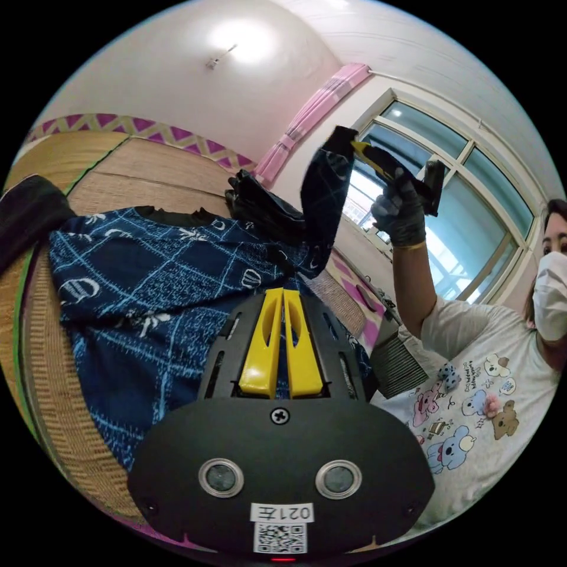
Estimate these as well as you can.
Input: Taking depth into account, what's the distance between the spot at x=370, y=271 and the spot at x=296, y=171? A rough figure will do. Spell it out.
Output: One hundred thirty centimetres
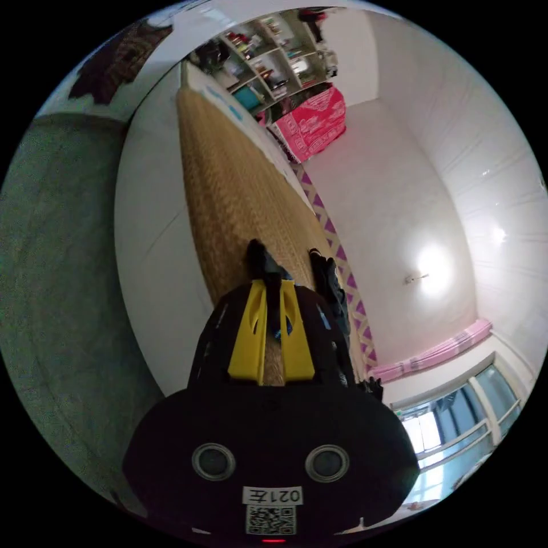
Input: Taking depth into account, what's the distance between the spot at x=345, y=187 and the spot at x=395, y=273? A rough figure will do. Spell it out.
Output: One hundred thirty-one centimetres
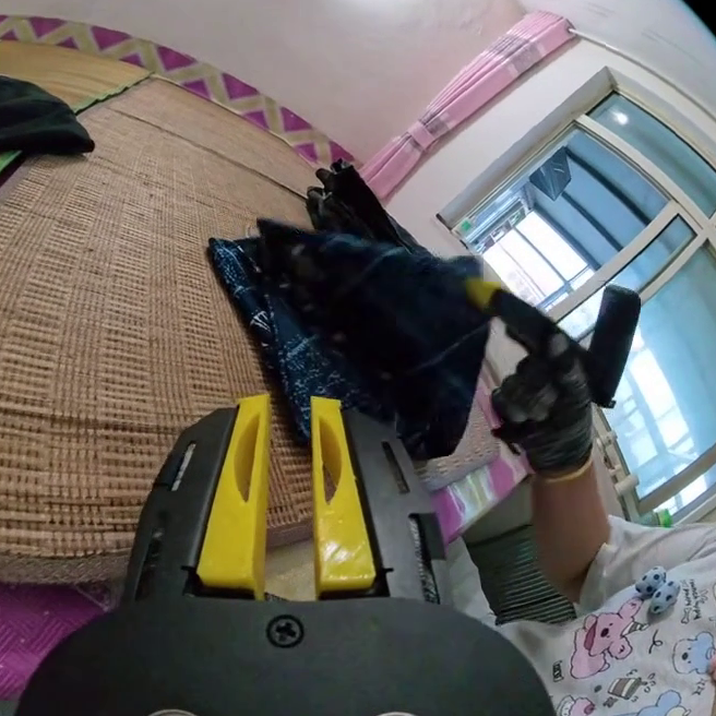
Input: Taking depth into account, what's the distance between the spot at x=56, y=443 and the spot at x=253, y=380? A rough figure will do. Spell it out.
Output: Seventeen centimetres
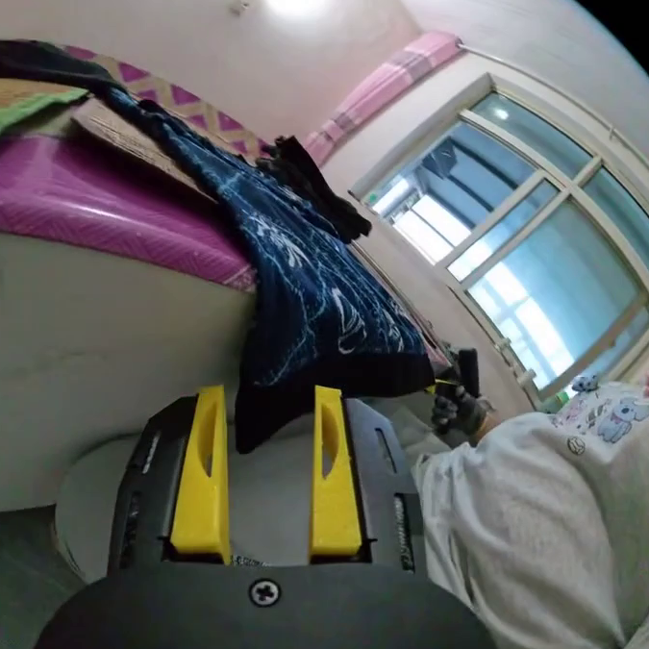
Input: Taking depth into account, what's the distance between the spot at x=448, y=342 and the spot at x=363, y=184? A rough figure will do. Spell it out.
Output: One hundred twenty-nine centimetres
